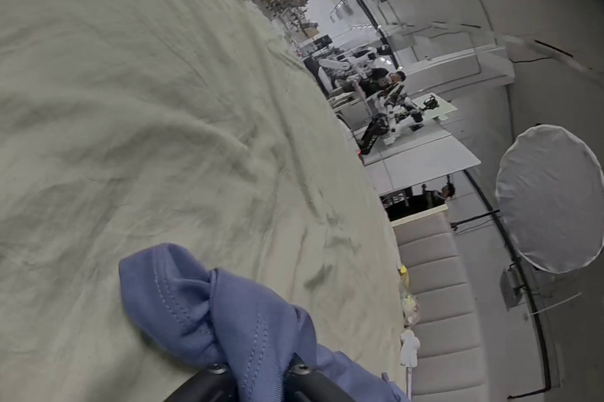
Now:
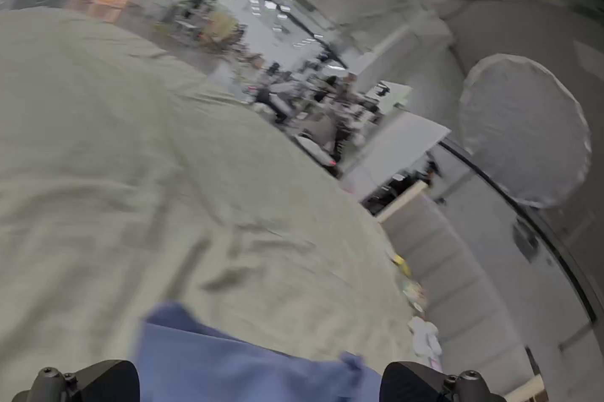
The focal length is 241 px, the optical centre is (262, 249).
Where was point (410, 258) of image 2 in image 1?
[412, 271]
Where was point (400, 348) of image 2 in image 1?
[394, 355]
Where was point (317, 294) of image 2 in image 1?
[360, 297]
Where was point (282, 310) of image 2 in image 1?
[344, 311]
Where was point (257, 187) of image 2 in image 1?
[330, 174]
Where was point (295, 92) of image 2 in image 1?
[341, 72]
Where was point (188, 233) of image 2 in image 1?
[295, 219]
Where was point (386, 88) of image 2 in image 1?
[435, 102]
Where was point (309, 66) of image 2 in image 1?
[365, 53]
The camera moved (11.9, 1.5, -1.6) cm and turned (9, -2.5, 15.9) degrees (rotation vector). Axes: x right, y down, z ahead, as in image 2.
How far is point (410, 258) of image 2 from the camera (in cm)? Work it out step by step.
Same point in image 1: (412, 271)
Lens distortion: too large to triangulate
Estimated depth ≈ 105.9 cm
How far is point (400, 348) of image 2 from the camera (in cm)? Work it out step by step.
Same point in image 1: (394, 355)
Lens distortion: too large to triangulate
Estimated depth ≈ 51.4 cm
